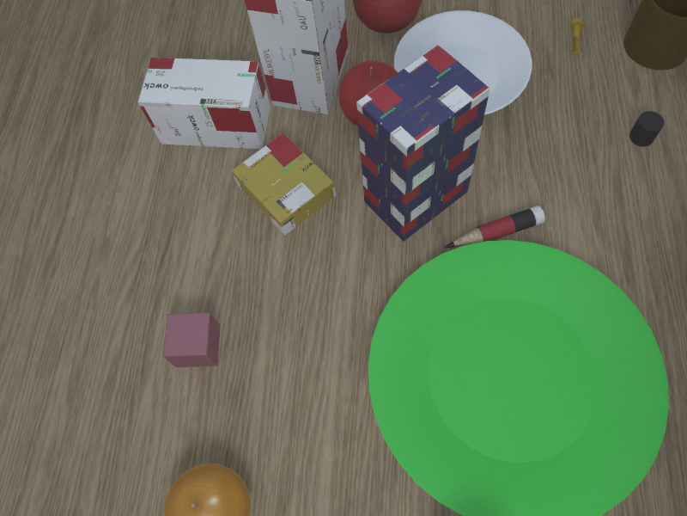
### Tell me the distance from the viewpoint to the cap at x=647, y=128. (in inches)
~25.7in

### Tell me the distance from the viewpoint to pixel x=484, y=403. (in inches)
~22.5in

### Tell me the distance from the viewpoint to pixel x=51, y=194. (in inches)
~27.7in

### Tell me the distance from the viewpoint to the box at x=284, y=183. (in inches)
~25.7in

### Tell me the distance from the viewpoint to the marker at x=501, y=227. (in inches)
~24.7in

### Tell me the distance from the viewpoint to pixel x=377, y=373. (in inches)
~22.6in

